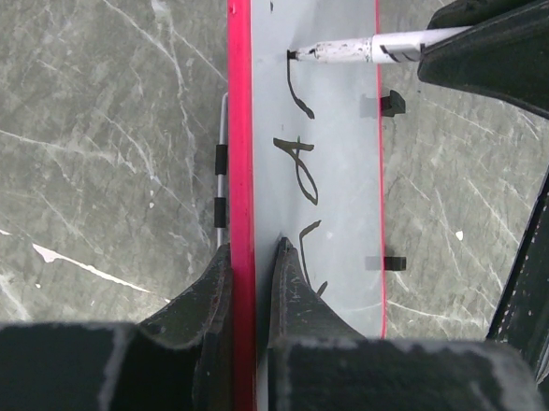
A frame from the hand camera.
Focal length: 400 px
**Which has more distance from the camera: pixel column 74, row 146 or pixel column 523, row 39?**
Pixel column 74, row 146.

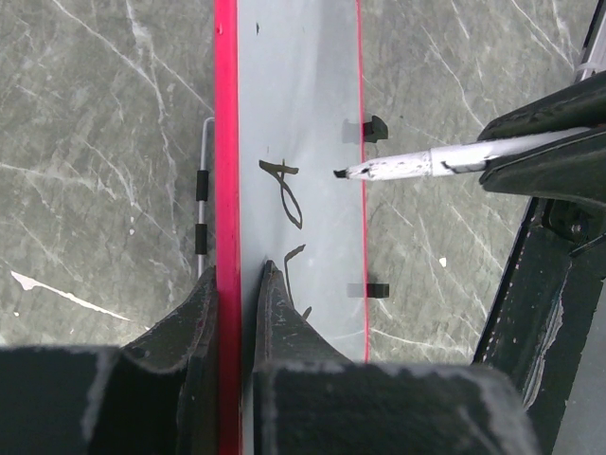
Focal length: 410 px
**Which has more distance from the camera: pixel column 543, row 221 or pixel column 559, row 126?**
Pixel column 543, row 221.

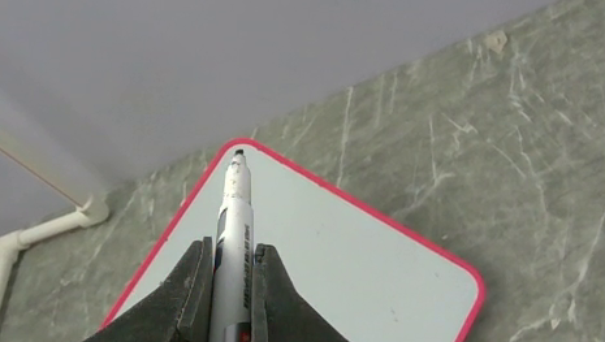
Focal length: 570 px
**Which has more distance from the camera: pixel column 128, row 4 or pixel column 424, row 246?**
Pixel column 128, row 4.

